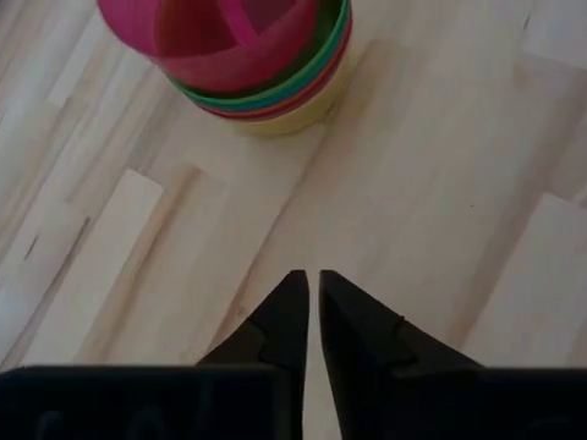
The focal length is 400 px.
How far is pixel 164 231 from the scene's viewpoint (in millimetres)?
298

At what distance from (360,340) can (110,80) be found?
13.85 inches

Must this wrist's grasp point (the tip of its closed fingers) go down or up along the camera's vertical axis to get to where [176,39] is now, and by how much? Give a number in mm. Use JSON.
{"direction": "up", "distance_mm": 107}

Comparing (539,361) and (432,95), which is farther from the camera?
(432,95)

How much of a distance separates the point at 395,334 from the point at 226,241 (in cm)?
22.5

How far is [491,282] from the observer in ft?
0.782

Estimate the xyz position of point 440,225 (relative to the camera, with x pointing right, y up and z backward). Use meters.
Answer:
(0.092, -0.004, -0.251)

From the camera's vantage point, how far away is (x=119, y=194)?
0.315 meters

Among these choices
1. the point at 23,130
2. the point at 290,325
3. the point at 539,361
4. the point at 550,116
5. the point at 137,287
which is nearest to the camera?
the point at 290,325

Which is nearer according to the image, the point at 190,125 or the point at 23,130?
the point at 190,125

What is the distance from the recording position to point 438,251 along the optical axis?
24.9 centimetres

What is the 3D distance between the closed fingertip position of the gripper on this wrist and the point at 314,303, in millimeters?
157

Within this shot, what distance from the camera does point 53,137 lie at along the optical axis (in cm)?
34.5

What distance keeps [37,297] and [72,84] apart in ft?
0.623

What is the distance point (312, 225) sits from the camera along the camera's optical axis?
27.1cm

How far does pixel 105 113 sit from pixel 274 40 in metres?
0.207

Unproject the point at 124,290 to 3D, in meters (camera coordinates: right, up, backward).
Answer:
(-0.130, -0.054, -0.298)

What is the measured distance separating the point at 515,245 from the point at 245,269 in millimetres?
172

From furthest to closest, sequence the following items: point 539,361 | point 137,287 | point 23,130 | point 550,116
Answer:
1. point 23,130
2. point 137,287
3. point 550,116
4. point 539,361

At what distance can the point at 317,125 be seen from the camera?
28.4 centimetres

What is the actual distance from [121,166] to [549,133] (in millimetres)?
307

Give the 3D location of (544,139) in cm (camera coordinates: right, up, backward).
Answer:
(15.3, 4.9, -24.5)

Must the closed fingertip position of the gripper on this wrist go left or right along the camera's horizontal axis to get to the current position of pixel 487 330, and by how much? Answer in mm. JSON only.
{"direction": "right", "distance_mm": 107}

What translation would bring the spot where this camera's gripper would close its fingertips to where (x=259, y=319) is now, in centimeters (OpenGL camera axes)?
(-1.3, 0.1, 3.5)

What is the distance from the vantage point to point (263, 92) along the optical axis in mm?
226

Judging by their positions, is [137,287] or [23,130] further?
[23,130]

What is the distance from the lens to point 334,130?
0.280 metres
